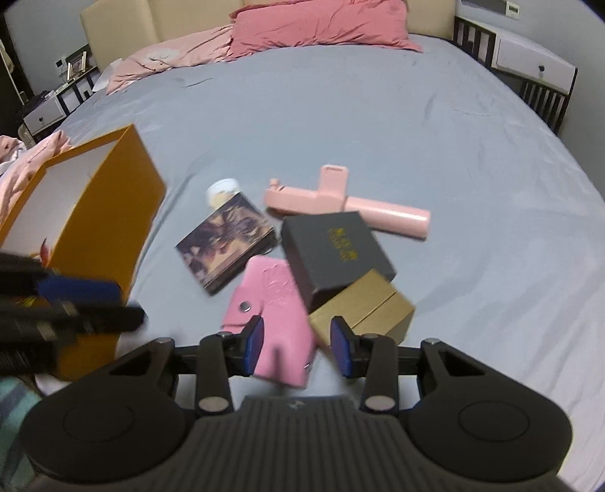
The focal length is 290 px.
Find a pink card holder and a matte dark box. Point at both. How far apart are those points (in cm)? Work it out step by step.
Pink card holder: pixel (267, 291), depth ~ 23.9 cm
Matte dark box: pixel (331, 250), depth ~ 22.3 cm
Offset in the image plane ~ 6.2 cm
Depth offset = 23.9 - 22.3 = 1.6 cm
Total distance = sqrt(offset in the image plane**2 + depth offset**2) = sqrt(6.2**2 + 1.6**2) = 6.4 cm
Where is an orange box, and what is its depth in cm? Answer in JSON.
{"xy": [93, 200], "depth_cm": 23.2}
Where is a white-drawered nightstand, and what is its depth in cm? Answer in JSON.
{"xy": [496, 52], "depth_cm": 64.4}
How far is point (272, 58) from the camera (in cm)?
72.6
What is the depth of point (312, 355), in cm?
21.6
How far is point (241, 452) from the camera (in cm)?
3.8
